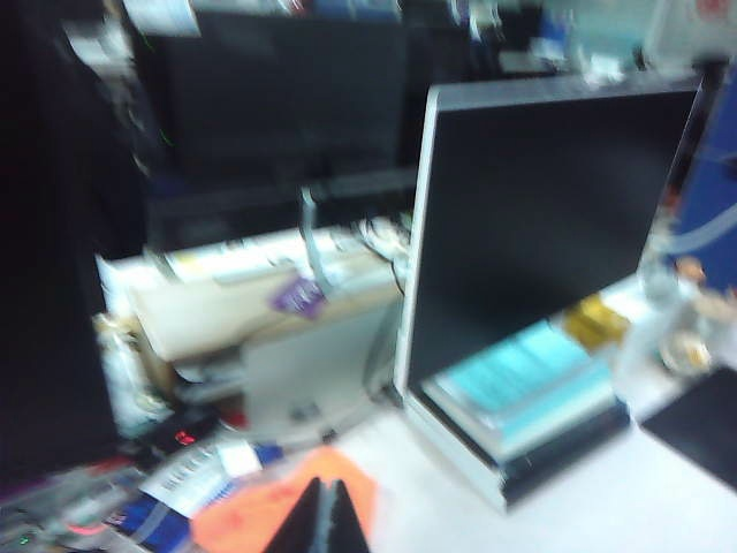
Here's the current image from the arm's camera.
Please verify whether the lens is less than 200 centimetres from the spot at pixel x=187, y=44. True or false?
true
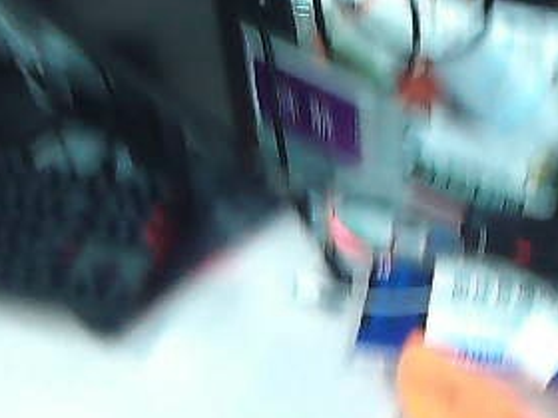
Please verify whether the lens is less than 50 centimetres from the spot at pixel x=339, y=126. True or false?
false
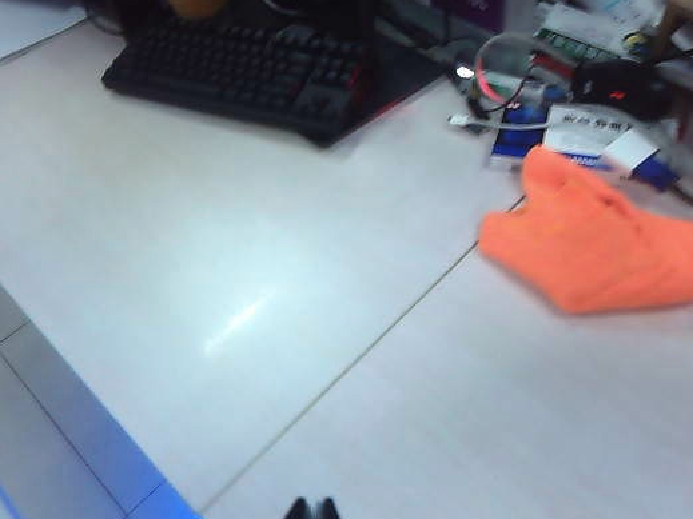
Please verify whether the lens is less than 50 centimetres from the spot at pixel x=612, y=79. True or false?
false
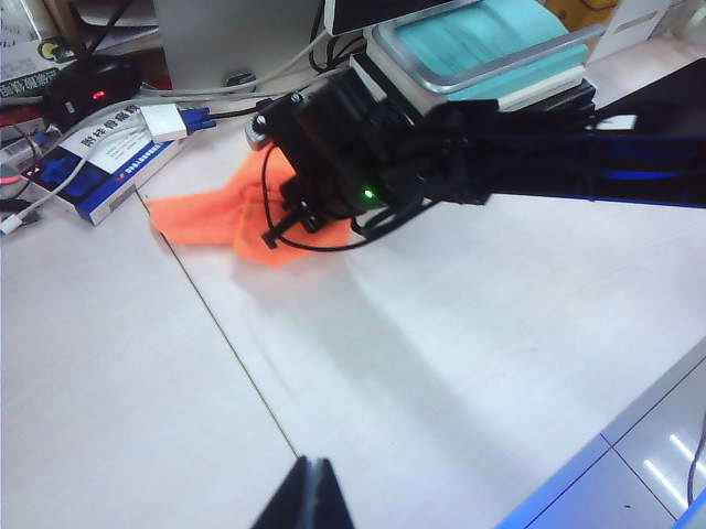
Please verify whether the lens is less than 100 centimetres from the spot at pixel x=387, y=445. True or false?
true
